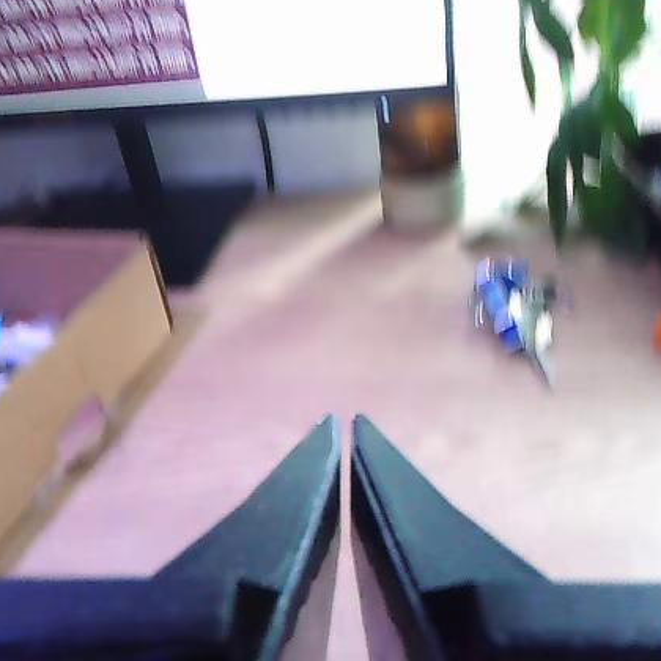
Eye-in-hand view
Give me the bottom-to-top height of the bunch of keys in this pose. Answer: approximately 0.018 m
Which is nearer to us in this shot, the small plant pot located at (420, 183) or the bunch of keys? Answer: the bunch of keys
